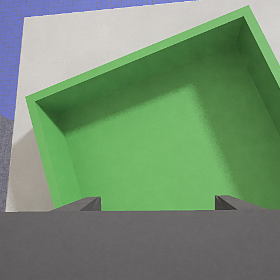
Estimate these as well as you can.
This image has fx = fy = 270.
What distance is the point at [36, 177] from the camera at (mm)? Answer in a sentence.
The camera sees the point at [36, 177] at a depth of 270 millimetres.
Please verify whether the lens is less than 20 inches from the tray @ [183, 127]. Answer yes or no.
Yes
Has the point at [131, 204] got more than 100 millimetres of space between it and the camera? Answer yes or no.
Yes
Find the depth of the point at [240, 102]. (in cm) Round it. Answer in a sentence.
Seen from the camera, the point at [240, 102] lies at a depth of 24 centimetres.
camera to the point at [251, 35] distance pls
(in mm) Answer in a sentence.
The range from the camera to the point at [251, 35] is 212 millimetres.
